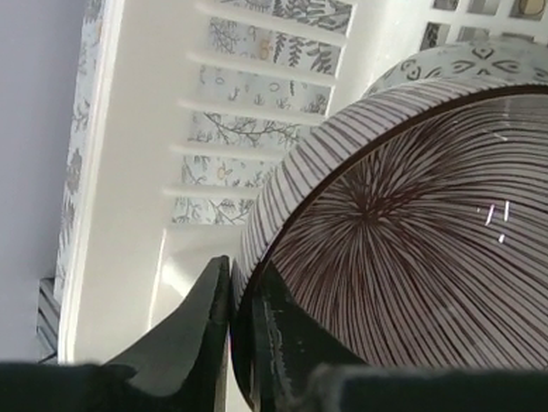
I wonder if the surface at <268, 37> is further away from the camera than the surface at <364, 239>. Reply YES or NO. YES
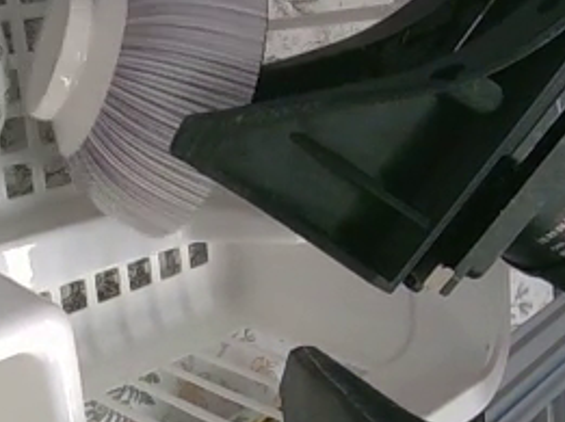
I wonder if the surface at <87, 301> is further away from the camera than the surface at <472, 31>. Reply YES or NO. YES
